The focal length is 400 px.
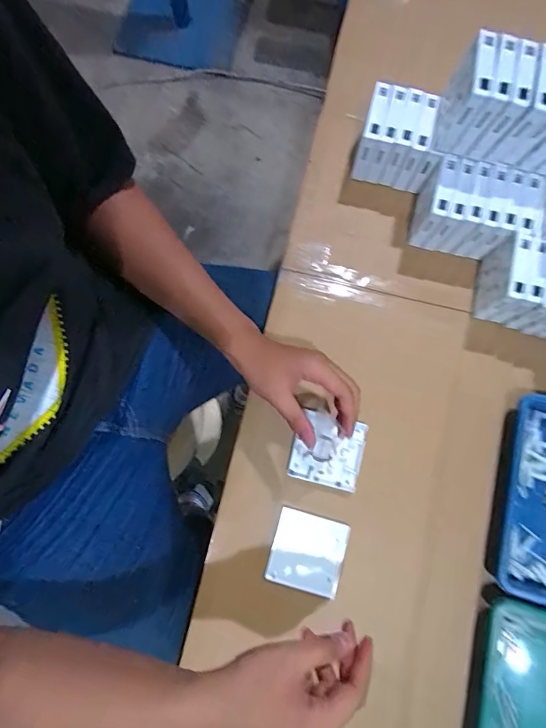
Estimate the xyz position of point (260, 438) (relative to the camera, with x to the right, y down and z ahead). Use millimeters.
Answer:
(-17, 96, 511)

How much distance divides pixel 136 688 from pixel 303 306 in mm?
449

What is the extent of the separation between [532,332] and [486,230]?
15.6 cm

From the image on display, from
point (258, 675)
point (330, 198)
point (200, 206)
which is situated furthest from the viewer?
point (200, 206)

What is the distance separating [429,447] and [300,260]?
32.1 centimetres

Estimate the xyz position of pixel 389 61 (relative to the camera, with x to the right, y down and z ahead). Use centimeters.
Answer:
(24.7, -64.2, 84.3)

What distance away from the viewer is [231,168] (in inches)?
56.39

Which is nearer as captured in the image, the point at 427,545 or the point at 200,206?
the point at 427,545

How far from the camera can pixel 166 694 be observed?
1.058ft

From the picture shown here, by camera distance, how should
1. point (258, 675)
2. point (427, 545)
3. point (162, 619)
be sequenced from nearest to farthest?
point (258, 675) → point (162, 619) → point (427, 545)

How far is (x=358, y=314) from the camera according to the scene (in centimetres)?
56.4

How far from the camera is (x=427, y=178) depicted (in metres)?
0.55

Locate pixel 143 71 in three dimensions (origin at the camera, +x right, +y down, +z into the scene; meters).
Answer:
(-0.466, -1.054, 1.428)

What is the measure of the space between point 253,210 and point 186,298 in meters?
1.02

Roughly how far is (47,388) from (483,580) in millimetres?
539

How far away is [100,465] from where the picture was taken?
446 mm

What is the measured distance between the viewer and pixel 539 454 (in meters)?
0.51

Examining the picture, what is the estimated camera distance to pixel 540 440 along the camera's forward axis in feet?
1.68

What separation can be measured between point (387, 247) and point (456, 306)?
13.0 centimetres

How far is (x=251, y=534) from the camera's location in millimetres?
496

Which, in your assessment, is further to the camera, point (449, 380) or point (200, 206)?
point (200, 206)

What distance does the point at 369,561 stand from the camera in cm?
53.5
